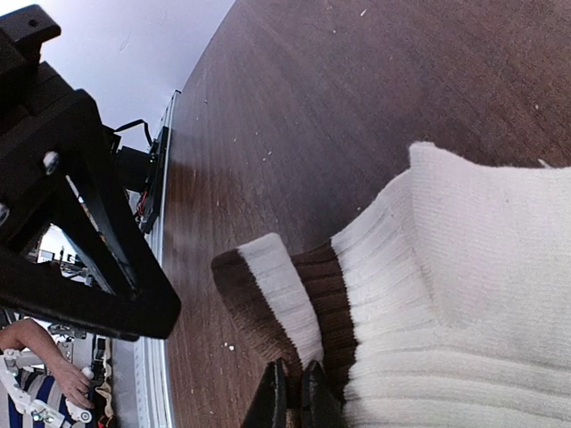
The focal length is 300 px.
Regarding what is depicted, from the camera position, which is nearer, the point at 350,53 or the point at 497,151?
the point at 497,151

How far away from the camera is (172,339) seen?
0.221m

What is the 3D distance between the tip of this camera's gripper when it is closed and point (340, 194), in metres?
0.065

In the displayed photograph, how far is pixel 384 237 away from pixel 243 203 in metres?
0.099

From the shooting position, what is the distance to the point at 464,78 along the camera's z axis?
0.076 meters

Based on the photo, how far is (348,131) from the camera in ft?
0.372

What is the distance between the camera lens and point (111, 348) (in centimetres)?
52.2

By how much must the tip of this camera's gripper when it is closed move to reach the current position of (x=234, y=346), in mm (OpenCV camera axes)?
(-30, 15, 51)

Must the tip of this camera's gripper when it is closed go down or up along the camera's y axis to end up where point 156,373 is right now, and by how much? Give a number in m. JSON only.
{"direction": "down", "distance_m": 0.098}

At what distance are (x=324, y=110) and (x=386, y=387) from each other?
110 mm

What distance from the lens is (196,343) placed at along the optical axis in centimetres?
18.2

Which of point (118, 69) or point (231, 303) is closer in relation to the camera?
point (231, 303)

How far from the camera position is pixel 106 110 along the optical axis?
549mm

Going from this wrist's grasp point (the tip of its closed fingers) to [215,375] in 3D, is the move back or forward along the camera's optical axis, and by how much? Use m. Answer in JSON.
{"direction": "forward", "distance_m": 0.061}

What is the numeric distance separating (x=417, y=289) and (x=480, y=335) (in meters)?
0.022

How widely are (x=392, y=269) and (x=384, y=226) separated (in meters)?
0.013

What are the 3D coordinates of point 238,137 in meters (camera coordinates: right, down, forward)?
(-0.035, -0.050, 0.198)

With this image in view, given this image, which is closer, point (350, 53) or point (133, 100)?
point (350, 53)

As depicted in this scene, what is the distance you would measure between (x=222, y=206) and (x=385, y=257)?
0.427ft

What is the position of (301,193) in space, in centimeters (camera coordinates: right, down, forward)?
(0.5, -0.8, 12.8)

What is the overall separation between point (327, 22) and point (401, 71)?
0.239ft

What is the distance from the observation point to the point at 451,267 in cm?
6.4

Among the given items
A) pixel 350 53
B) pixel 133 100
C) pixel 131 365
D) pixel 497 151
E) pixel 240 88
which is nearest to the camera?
pixel 497 151

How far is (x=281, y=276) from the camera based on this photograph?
9.1 centimetres

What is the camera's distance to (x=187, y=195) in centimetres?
26.0

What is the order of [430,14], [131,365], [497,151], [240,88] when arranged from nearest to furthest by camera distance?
[497,151]
[430,14]
[240,88]
[131,365]

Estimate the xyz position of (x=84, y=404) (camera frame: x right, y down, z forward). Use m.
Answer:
(-0.408, 0.382, 0.418)
